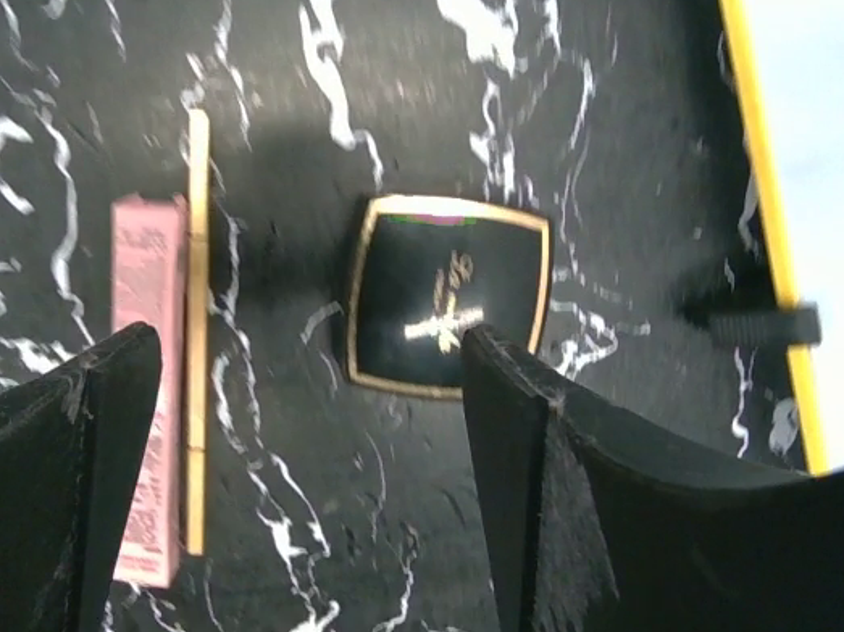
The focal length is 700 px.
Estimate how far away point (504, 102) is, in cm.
23.5
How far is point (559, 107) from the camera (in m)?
0.237
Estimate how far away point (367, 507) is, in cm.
25.5
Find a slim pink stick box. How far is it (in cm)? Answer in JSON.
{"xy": [149, 221], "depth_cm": 21.7}
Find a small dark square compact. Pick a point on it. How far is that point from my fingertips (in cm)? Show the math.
Where the fingertips would meet: pixel (306, 340), depth: about 14.9 cm
Small dark square compact: pixel (454, 253), depth: about 22.2 cm
Forward = object depth - fingertip depth = 22.2 - 14.9 = 7.3 cm
Right of the fingertips: about 4.3 cm
Down from the fingertips: about -1.9 cm
Distance = sqrt(forward^2 + right^2 + down^2) = sqrt(7.3^2 + 4.3^2 + (-1.9)^2) = 8.7 cm
